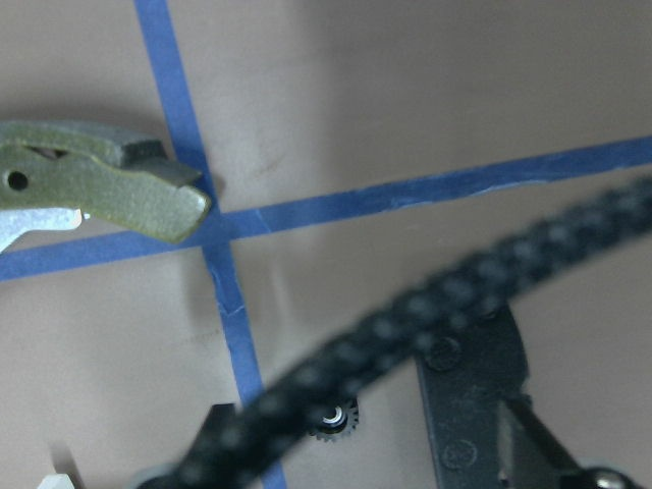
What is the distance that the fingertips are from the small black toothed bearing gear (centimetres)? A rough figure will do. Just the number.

3

